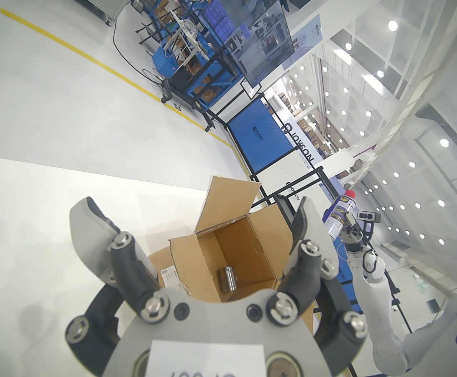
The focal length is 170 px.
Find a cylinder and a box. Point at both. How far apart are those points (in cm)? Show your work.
Cylinder: at (227, 278), depth ~ 54.3 cm
Box: at (257, 228), depth ~ 58.6 cm
Offset across the image ~ 18.4 cm
Depth offset = 58.6 - 54.3 = 4.3 cm
Distance = sqrt(offset across the image**2 + depth offset**2) = sqrt(18.4**2 + 4.3**2) = 18.9 cm
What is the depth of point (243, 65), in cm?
251.7
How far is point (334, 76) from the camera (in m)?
4.663
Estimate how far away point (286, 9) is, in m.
2.612
